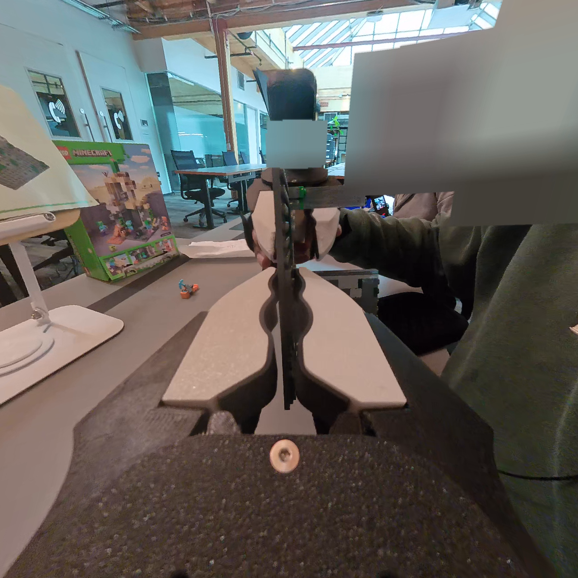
- Is point (52, 70) nearer to the camera than point (225, 175), or the other way round?
(1) point (225, 175) (2) point (52, 70)
- 1
- how far away is point (234, 214) from point (21, 493)
(1) 445 centimeters (2) 205 centimeters
- 1
- Depth to point (184, 337), please.
(1) 4 centimeters (2) 1 centimeter (3) 8 centimeters (4) 2 centimeters
- 3
- what depth is point (234, 214) at
(1) 1300 centimeters (2) 750 centimeters (3) 432 centimeters (4) 249 centimeters
- 3
- More than 10 centimeters between the camera and point (274, 240)?
(1) Yes (2) No
- 1
- how far away is point (21, 493) from the camera in this shot
(1) 30 centimeters (2) 20 centimeters
- 2
- How far is point (225, 175) located from point (52, 70)?
(1) 502 centimeters (2) 338 centimeters (3) 227 centimeters
- 2
